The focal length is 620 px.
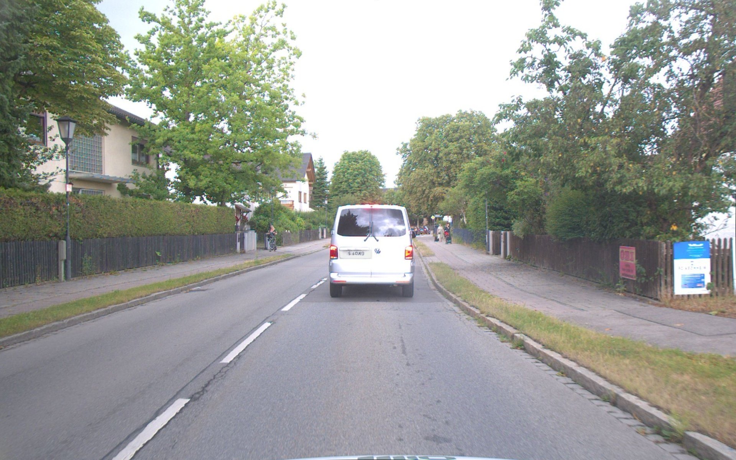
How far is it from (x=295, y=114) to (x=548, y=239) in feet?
58.5

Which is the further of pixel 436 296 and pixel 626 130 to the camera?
pixel 436 296

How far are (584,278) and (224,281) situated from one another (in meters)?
10.2

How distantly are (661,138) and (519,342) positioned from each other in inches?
243

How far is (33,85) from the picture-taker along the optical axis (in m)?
18.9

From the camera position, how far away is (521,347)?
790 centimetres

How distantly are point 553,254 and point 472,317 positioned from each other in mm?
8706

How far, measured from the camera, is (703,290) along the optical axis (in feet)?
34.7

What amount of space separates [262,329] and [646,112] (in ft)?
25.6

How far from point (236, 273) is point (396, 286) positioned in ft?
30.7

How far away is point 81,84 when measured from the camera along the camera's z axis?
60.2 ft

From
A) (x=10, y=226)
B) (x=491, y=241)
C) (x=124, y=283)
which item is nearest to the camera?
(x=10, y=226)

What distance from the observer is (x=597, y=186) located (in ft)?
42.1

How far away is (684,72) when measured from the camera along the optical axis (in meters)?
10.4

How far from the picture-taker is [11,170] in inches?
642

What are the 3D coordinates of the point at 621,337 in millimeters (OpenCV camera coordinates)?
(3014, 1286, 7521)

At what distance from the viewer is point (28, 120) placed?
54.0ft

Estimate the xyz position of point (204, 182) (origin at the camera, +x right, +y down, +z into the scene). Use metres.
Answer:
(-7.77, -1.92, 28.42)

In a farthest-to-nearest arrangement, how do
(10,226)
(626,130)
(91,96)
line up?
1. (91,96)
2. (10,226)
3. (626,130)

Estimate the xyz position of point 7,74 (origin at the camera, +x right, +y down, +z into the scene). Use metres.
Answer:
(-9.49, -3.73, 16.01)

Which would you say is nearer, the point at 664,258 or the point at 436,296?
the point at 664,258

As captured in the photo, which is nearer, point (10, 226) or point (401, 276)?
point (401, 276)

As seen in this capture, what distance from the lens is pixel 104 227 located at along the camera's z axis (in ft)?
60.9
